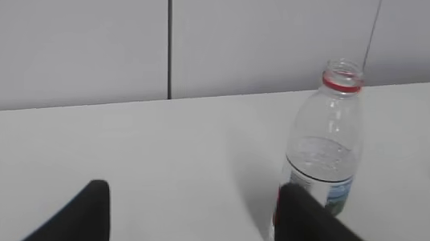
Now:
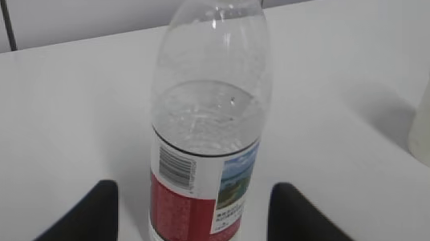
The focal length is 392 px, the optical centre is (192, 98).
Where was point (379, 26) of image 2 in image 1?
out of view
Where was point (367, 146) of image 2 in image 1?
out of view
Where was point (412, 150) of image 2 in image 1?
out of view
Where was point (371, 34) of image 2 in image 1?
out of view
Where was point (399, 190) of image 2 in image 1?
out of view
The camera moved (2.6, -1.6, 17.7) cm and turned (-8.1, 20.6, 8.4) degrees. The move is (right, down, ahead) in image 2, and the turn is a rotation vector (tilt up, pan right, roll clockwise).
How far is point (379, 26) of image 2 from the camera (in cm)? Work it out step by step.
Same point in image 1: out of view, so can't triangulate
Estimated depth ≈ 58.4 cm
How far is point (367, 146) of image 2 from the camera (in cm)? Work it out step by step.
Same point in image 1: out of view, so can't triangulate
Estimated depth ≈ 36.2 cm
